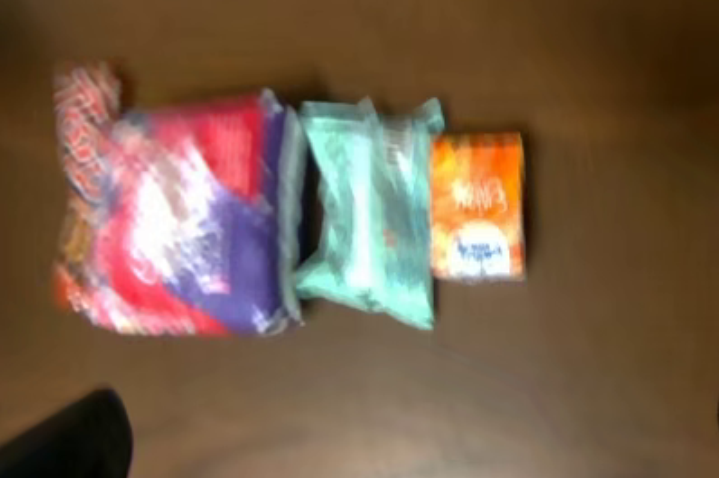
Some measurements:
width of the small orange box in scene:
2.0 in
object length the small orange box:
3.1 in
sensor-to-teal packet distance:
12.7 in
